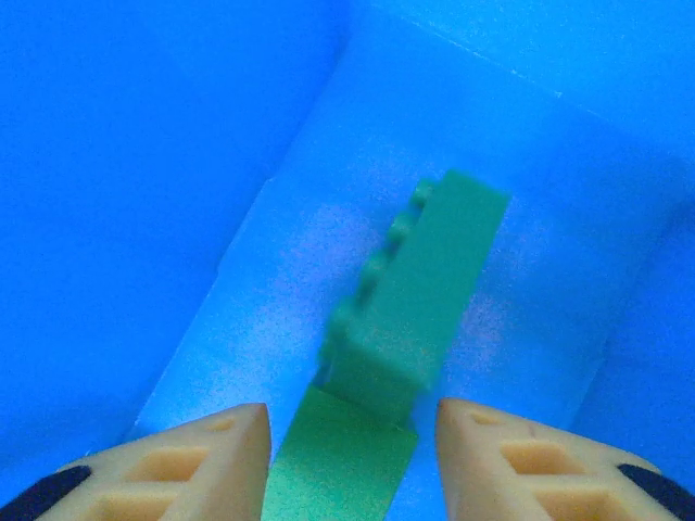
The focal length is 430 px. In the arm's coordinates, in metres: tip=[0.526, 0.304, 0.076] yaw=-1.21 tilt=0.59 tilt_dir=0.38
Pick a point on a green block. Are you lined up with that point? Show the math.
Green block: at (339, 467)
Spot straight below the gripper: (354, 409)
Error right in the image ≈ -0.004 m
Error up in the image ≈ -0.014 m
Image right, in the arm's axes = (cos(yaw), sin(yaw)) = (cos(-1.21), sin(-1.21)) = (0.353, -0.936)
Image up, in the arm's axes = (-sin(yaw), cos(yaw)) = (0.936, 0.353)
Move = error right × image right + error up × image up = -0.004 × (0.353, -0.936) + (-0.014) × (0.936, 0.353) = (-0.015, -0.001) m
Target = tip + move = (0.526, 0.304) + (-0.015, -0.001) = (0.511, 0.303) m
Distance to move = √((-0.015)² + (-0.001)²) = 0.015 m
Lined up (within 0.02 m)? 0.015 < 0.02, so yes
